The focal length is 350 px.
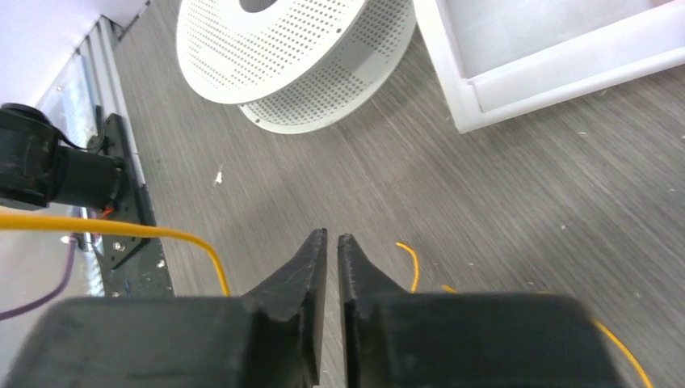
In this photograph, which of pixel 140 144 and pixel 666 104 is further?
pixel 140 144

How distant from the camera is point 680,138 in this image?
0.17 meters

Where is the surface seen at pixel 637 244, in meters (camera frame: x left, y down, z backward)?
(-0.151, 0.023, -0.174)

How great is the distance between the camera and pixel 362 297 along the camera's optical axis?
7.9 cm

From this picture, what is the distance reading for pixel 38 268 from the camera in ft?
1.60

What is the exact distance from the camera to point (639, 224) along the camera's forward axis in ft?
0.57

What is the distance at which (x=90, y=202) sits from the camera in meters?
0.38

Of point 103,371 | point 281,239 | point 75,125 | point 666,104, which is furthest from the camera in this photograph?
point 75,125

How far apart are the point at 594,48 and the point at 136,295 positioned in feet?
1.40

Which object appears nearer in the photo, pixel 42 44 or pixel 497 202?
pixel 497 202

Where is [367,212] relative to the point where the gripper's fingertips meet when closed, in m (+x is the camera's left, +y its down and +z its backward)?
(-0.024, -0.008, -0.103)

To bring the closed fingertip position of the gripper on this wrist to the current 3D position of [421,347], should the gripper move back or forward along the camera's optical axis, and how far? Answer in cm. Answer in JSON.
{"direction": "back", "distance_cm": 11.7}

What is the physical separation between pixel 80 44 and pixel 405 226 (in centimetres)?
63.1

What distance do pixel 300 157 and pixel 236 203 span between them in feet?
0.26

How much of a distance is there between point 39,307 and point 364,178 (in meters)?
0.50

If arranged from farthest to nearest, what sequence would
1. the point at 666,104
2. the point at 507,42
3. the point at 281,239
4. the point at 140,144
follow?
the point at 140,144 → the point at 281,239 → the point at 507,42 → the point at 666,104

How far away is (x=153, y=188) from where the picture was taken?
15.38 inches

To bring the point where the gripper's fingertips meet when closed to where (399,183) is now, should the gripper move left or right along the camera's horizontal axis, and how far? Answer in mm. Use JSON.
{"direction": "right", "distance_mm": 46}

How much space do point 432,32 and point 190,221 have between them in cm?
28.2

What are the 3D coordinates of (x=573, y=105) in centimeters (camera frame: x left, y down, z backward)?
(-13.6, -5.4, -20.0)

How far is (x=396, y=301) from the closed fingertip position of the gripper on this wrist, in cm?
11.0

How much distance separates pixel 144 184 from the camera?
40.1 centimetres

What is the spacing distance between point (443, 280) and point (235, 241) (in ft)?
0.60

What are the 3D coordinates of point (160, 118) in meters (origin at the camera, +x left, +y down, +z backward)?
(0.211, -0.095, -0.411)

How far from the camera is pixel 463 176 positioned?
22.3 centimetres

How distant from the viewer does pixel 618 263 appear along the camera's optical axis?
0.18m

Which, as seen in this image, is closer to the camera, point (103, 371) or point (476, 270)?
point (103, 371)
